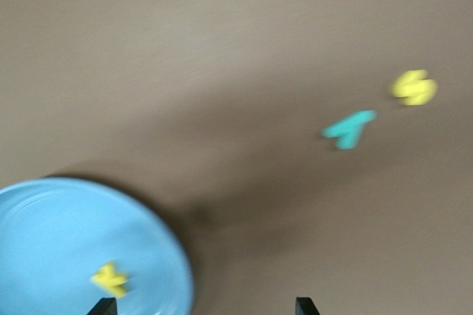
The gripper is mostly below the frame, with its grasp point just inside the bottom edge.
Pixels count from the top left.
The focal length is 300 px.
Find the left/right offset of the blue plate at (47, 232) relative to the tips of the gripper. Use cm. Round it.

It comes to 14cm left.

